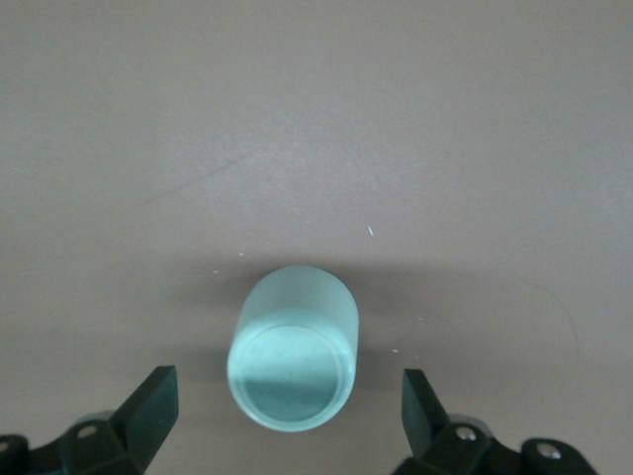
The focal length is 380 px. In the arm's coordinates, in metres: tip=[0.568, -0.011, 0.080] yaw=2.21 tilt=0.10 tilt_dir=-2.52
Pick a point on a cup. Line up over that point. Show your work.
Cup: at (291, 365)
Where the gripper would land: (293, 378)
Offset right in the image ≈ -0.001 m
Offset up in the image ≈ 0.007 m
Image right, in the arm's axes = (cos(yaw), sin(yaw)) = (cos(2.21), sin(2.21)) = (-0.597, 0.803)
Image up, in the arm's axes = (-sin(yaw), cos(yaw)) = (-0.803, -0.597)
Move = offset right * image right + offset up * image up = -0.001 * (-0.597, 0.803) + 0.007 * (-0.803, -0.597) = (-0.005, -0.005) m
New position = tip + move = (0.568, -0.011) + (-0.005, -0.005) = (0.563, -0.016) m
Length of the move = sqrt((-0.005)^2 + (-0.005)^2) = 0.007 m
Lined up to begin with (within 0.02 m)? 0.007 < 0.02, so yes
